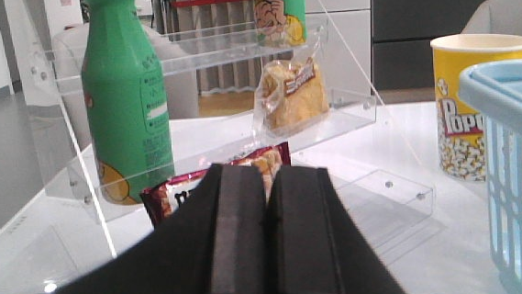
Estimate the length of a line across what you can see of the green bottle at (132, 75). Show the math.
Real size ≈ 6.2 cm
Opposite edges: (82, 83), (161, 71)
Size in the image = sqrt((161 - 82)^2 + (83 - 71)^2) = 80 px
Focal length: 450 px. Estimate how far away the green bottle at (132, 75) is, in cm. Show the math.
Depth = focal length * real size / size in the image = 450 * 6.2 / 80 = 34.9 cm
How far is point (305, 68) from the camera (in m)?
0.49
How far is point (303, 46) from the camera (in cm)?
57.4
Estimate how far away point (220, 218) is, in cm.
9.0
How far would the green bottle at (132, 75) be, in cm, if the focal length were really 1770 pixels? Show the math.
Depth = focal length * real size / size in the image = 1770 * 6.2 / 80 = 137.2 cm
